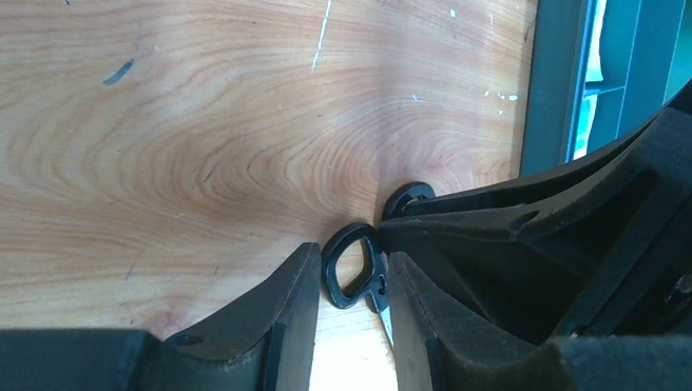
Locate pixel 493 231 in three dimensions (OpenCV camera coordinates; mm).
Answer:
(42, 10, 130)

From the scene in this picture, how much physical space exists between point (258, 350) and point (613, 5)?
0.300 metres

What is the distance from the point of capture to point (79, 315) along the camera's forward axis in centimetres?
12.0

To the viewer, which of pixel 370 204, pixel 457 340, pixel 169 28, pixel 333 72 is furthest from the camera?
pixel 370 204

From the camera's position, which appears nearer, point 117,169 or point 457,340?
point 457,340

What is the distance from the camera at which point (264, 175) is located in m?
0.148

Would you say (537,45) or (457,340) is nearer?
(457,340)

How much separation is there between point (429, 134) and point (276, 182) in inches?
3.13

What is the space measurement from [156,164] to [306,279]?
52mm

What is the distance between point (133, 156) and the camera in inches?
4.69

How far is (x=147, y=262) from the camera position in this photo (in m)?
0.129

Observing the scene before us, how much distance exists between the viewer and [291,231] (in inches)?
6.34

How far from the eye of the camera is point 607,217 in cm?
10.4

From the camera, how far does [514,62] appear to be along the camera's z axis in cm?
23.2

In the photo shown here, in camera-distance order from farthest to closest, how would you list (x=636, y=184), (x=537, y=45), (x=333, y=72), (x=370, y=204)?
(x=537, y=45)
(x=370, y=204)
(x=333, y=72)
(x=636, y=184)

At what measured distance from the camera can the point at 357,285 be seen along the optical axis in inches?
7.53

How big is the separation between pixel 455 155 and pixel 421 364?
0.159 m

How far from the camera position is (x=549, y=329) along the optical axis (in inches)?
5.35

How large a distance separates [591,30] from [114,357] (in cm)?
24.5

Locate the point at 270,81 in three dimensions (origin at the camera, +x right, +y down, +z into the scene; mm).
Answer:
(-23, -35, 141)

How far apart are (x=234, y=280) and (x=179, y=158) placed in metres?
0.046

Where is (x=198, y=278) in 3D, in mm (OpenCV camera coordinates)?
(-45, 26, 141)

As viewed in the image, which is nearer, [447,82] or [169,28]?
[169,28]
